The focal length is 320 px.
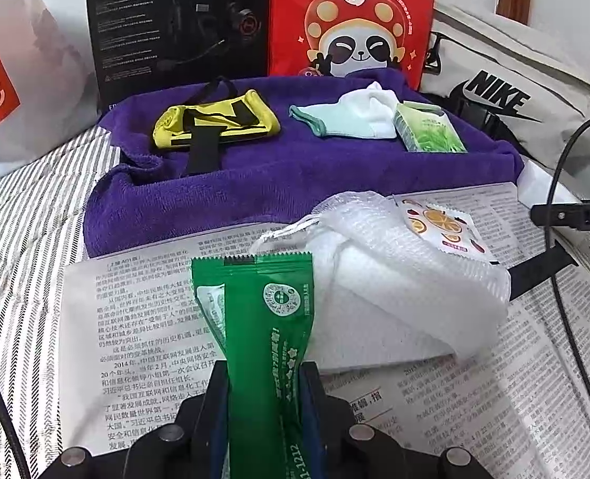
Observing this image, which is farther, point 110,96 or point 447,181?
point 110,96

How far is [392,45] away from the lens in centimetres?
37.5

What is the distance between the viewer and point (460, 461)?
0.059 m

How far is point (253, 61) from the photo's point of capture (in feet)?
1.167

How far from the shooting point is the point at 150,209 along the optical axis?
6.01 inches

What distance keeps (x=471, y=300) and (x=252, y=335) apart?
0.109 metres

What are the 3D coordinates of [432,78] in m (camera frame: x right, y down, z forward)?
(0.209, -0.250, 0.416)

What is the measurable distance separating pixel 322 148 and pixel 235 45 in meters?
0.196

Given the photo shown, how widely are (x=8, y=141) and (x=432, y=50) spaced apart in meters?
0.547

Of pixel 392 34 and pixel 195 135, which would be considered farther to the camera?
pixel 392 34

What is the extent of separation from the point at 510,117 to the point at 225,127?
401 mm

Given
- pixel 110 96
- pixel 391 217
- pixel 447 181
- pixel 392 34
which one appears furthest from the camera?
pixel 392 34

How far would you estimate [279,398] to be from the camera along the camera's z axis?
0.098 metres

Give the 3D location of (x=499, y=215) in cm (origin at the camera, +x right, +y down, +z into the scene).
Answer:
(16.8, -2.6, 22.8)

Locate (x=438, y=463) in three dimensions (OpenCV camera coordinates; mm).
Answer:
(39, 55, 62)

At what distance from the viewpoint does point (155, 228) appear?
0.160 m

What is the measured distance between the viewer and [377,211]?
0.179 meters

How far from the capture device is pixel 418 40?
1.245 feet

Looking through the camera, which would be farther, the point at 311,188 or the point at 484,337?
the point at 311,188

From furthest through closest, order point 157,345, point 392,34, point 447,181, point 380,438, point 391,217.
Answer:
point 392,34, point 447,181, point 391,217, point 157,345, point 380,438

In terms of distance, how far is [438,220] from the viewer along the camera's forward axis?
19.4cm

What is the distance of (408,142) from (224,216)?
18.6 centimetres

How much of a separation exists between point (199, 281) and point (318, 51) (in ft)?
1.168
